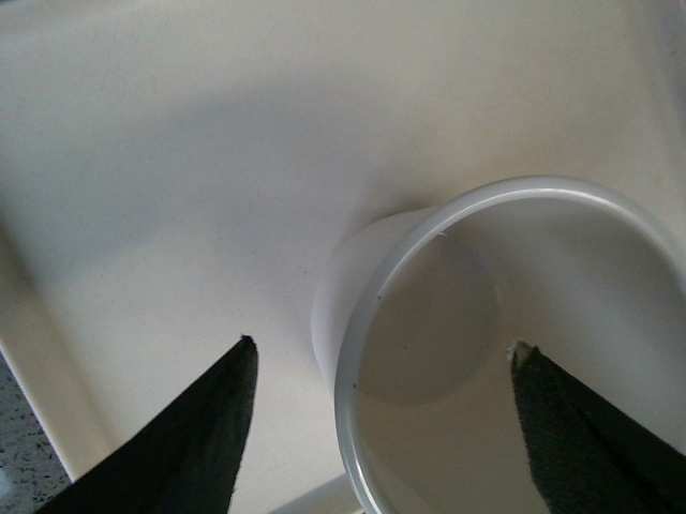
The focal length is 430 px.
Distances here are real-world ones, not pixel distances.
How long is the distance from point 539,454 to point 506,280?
0.098m

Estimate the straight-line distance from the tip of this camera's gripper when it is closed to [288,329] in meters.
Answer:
0.072

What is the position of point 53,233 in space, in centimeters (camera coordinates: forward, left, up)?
(15.2, 10.4, 1.1)

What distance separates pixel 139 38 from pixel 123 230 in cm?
7.1

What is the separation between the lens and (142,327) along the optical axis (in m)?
0.158

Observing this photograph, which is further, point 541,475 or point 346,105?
point 346,105

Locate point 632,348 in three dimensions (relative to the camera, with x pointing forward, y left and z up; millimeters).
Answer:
(122, -84, -24)

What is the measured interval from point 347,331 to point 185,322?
0.095 m

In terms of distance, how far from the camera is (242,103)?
16.2 cm

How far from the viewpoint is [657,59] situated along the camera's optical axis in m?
0.191

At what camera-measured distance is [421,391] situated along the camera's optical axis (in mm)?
173

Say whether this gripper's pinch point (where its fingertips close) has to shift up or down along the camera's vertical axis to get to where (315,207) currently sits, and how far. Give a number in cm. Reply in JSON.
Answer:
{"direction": "up", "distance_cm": 4.3}

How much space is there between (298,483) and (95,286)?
0.356 feet

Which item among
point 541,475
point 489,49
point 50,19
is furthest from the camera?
point 489,49

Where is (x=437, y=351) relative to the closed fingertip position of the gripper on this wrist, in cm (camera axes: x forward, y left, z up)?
(7.3, -3.0, -1.5)

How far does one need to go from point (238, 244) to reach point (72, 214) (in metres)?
0.060

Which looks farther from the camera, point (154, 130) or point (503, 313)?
point (503, 313)

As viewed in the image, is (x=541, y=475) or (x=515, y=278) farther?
(x=515, y=278)

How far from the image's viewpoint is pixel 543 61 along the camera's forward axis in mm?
182

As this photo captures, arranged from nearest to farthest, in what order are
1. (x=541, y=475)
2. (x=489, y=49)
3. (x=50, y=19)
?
(x=541, y=475) → (x=50, y=19) → (x=489, y=49)

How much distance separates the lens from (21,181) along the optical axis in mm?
150

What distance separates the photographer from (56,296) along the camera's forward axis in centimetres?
15.3

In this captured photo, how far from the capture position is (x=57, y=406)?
0.149 m

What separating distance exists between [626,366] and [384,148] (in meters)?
0.112

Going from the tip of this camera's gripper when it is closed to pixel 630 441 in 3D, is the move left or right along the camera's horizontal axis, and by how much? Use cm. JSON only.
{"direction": "right", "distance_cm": 3.8}

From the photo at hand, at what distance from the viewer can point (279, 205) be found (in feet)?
0.542

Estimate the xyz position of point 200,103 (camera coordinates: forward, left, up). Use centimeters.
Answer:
(15.9, 5.3, 6.0)
